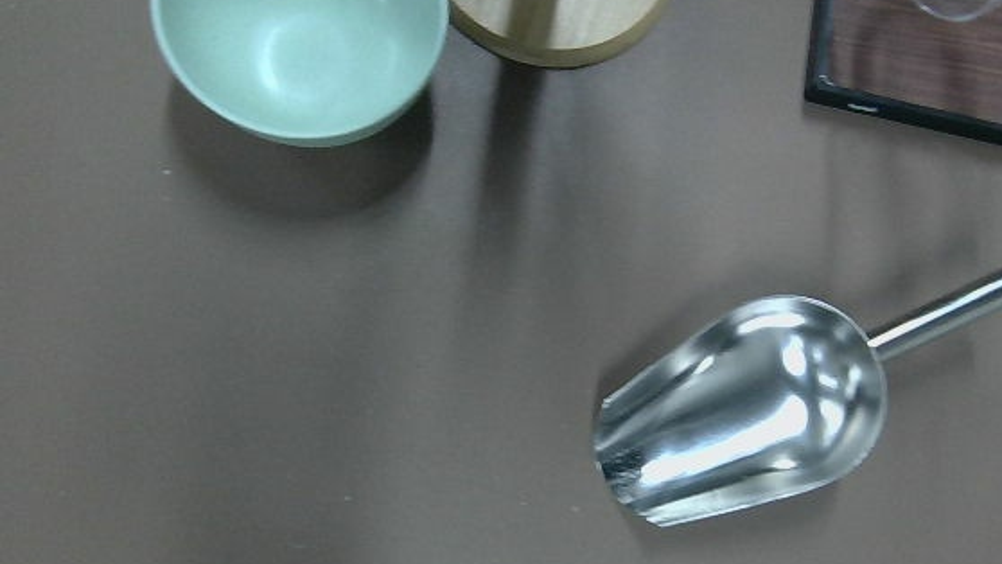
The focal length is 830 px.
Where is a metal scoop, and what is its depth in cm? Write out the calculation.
Location: (760, 410)
Endpoints: (790, 297), (848, 471)
Apparent size = sqrt((848 - 790)**2 + (471 - 297)**2) = 183 px
True size ~ 9.2 cm
Depth = focal length * true size / apparent size = 830 * 9.2 / 183 = 41.7 cm
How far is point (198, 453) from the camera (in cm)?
40.5
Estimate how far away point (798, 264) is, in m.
0.467
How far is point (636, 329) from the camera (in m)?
0.447
